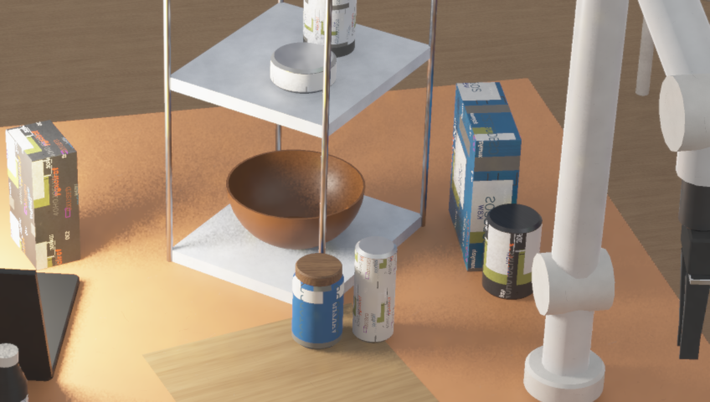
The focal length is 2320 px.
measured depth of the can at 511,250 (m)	3.0
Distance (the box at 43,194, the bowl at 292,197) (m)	0.4
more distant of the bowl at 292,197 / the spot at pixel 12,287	bowl at 292,197
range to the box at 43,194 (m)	3.1
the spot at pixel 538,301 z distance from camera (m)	2.8
